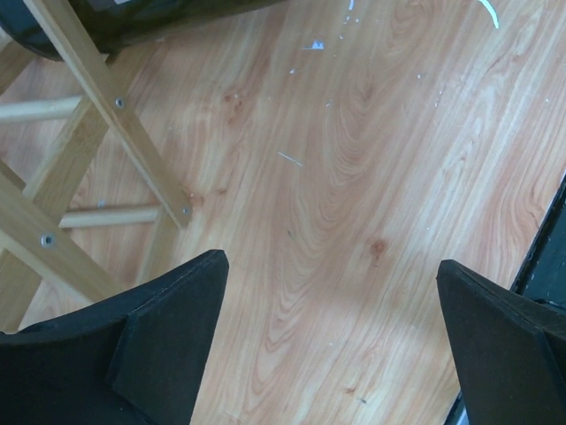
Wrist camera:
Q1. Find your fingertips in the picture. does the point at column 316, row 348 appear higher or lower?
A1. Lower.

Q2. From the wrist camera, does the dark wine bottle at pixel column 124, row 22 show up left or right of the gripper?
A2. Left.

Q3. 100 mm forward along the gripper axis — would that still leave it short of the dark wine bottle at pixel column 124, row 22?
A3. Yes.

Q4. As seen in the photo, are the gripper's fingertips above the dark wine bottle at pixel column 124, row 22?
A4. No.

